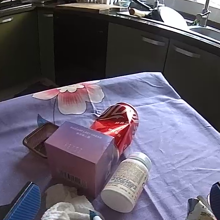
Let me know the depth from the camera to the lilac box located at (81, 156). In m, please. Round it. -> ~0.24 meters.
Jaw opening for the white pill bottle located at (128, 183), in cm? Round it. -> ~4 centimeters.
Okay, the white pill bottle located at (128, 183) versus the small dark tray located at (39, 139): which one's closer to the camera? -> The white pill bottle.
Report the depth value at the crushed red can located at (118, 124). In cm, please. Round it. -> ~33 centimeters.
